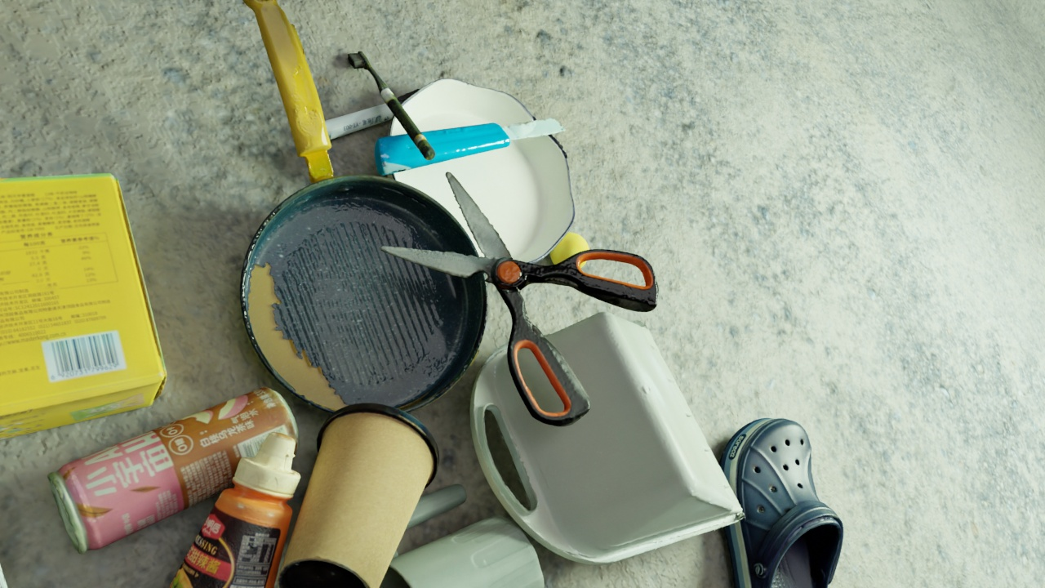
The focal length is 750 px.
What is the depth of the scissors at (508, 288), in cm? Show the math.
Edge pixels: (386, 246), (584, 416)
Real span parallel to the image plane ~ 20.9 cm
Span in pixels = sqrt((584 - 386)**2 + (416 - 246)**2) = 261 px
Distance = focal length * real span / span in pixels = 750 * 20.9 / 261 = 60.1 cm
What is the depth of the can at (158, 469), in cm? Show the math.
Edge pixels: (60, 515), (293, 415)
Real span parallel to the image plane ~ 17.1 cm
Span in pixels = sqrt((293 - 60)**2 + (515 - 415)**2) = 254 px
Distance = focal length * real span / span in pixels = 750 * 17.1 / 254 = 50.5 cm
